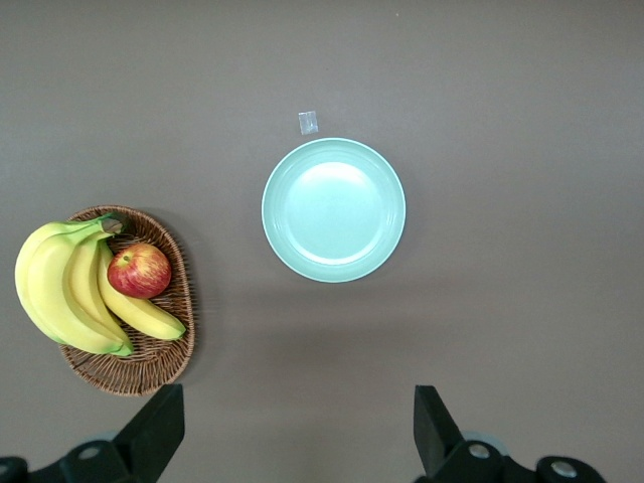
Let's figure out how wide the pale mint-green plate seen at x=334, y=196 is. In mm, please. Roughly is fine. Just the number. 197
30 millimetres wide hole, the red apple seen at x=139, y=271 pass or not no
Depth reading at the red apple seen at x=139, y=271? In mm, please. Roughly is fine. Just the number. 515
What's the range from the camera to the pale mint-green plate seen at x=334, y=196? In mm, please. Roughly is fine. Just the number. 552
